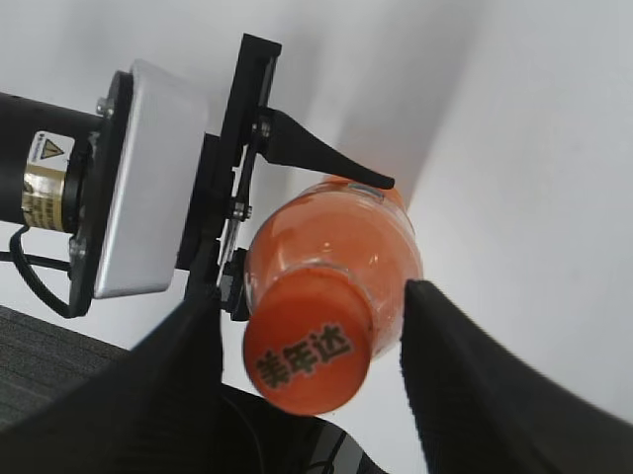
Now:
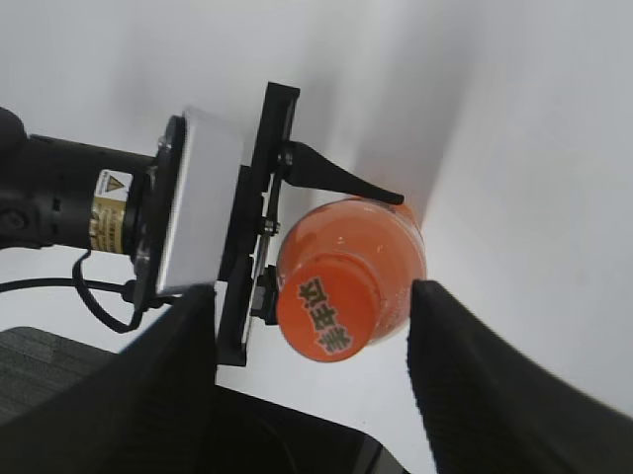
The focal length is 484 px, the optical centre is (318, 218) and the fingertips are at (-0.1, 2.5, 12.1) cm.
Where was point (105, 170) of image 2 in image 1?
[41, 132]
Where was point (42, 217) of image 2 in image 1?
out of view
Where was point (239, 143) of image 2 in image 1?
[203, 113]
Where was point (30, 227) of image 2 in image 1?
out of view
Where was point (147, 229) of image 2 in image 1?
[86, 214]
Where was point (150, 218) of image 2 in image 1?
[89, 202]
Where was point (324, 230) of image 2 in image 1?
[307, 227]
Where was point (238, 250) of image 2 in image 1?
[202, 235]
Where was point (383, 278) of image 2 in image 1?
[378, 302]
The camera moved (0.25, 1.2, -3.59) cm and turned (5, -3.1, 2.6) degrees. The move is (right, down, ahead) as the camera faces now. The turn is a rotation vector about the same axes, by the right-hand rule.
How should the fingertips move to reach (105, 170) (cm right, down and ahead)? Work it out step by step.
In image 1: (41, 132)
Lens distortion: small
Corrected for the turn = (41, 132) rotated by (-5, 3.1, -2.6) degrees = (75, 188)
Disparity in x = 75 - 105 = -30 px
Pixels from centre = 75 - 318 = -243 px
Depth = (focal length · move right - pixels from centre · move ahead) / disparity = (484 · 0.25 - (-243) · (-3.59)) / (-30) = (121 - 872.37) / (-30) = -751.37 / (-30) = 25.0 cm
Right of the camera = (x - centre x) · depth / focal length = (105 - 318) · 25.0 / 484 = -11.0 cm
Down from the camera = (y - centre y) · depth / focal length = (170 - 218) · 25.0 / 484 = -2.5 cm
From the fingertips = (right, down, depth) - fingertips = (-11.0, -2.5, 25.0) - (-0.1, 2.5, 12.1) = (-10.9, -5.0, 12.9) cm
Between the fingers? no
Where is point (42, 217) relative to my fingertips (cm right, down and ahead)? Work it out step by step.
In image 1: out of view, so can't triangulate
Depth ≈ 24.5 cm
Right of the camera ≈ -13.8 cm
Down from the camera ≈ -0.1 cm
From the fingertips = (right, down, depth) - fingertips = (-13.8, -0.1, 24.5) - (-0.1, 2.5, 12.1) = (-13.7, -2.6, 12.4) cm
Between the fingers? no
